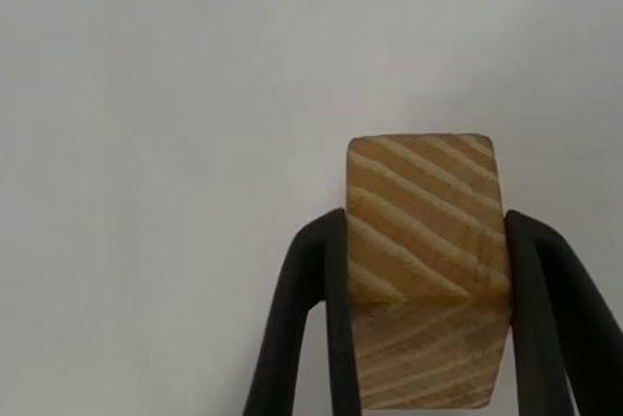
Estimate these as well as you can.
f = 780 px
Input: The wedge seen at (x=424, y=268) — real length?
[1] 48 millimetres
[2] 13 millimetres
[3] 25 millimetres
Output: [1]
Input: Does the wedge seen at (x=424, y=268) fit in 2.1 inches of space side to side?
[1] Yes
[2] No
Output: [1]
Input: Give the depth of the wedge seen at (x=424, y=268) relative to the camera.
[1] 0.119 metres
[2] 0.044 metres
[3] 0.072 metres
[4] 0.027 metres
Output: [1]
